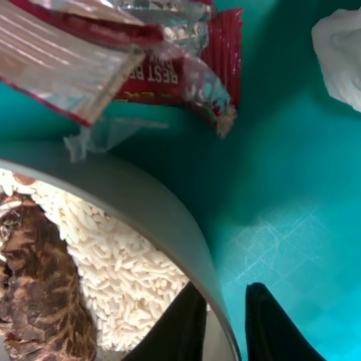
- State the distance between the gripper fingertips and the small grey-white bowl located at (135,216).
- It measures 3.9 centimeters.
